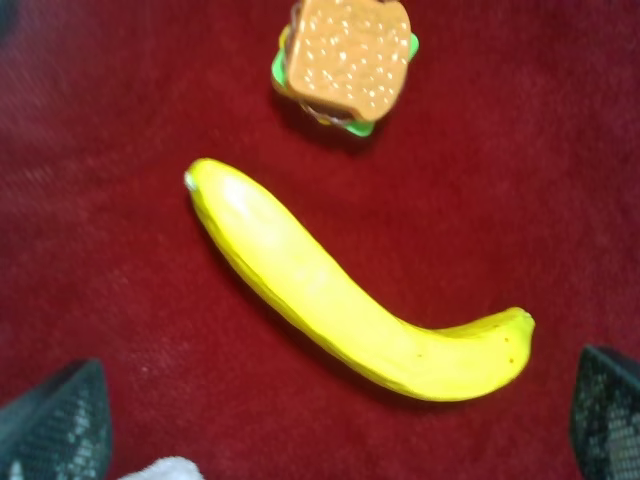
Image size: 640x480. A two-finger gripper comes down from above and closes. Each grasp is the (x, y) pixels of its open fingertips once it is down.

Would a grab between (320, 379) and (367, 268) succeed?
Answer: Yes

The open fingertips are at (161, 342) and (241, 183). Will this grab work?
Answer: No

